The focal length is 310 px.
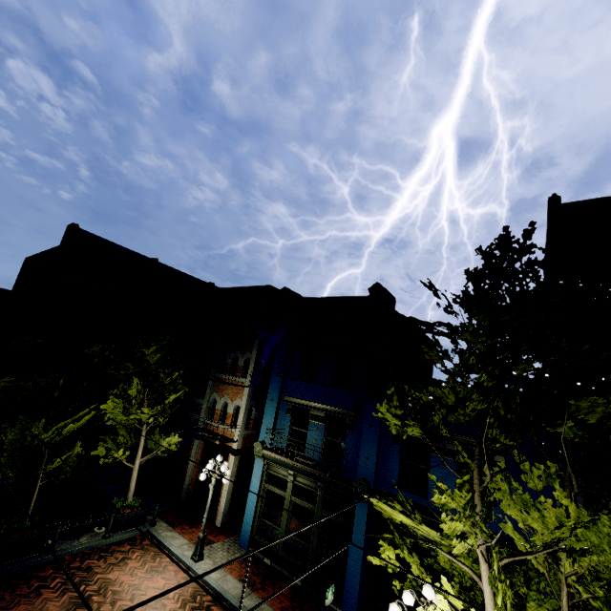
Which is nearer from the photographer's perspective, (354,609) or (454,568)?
(454,568)

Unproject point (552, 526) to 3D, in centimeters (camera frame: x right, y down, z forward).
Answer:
(429, 384, 530)

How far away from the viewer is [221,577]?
35.8 ft

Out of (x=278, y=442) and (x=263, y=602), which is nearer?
(x=263, y=602)

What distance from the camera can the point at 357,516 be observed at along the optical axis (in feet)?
35.0

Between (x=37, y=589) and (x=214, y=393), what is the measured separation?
930 centimetres

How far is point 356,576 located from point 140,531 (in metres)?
9.42

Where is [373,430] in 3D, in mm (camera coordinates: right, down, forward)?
(2524, 4607, 11297)

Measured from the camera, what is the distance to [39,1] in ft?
247

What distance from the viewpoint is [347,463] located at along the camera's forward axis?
1173cm

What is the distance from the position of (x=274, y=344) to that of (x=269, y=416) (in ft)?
14.6

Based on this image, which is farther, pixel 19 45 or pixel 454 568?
pixel 19 45

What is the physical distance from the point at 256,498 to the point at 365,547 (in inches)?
198

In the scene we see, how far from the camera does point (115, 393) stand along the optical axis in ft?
40.8

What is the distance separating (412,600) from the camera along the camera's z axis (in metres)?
6.21

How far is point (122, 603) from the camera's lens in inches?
362

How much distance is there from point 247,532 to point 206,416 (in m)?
6.19

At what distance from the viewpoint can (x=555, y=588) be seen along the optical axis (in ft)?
21.0

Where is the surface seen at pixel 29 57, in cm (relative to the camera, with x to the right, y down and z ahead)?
(-7141, -6401, 7894)

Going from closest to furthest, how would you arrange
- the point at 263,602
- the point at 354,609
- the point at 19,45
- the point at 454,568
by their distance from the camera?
the point at 263,602, the point at 454,568, the point at 354,609, the point at 19,45

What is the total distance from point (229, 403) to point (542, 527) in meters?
13.8

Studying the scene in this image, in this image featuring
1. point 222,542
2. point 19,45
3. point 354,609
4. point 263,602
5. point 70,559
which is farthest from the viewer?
point 19,45

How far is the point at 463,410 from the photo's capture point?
25.8ft
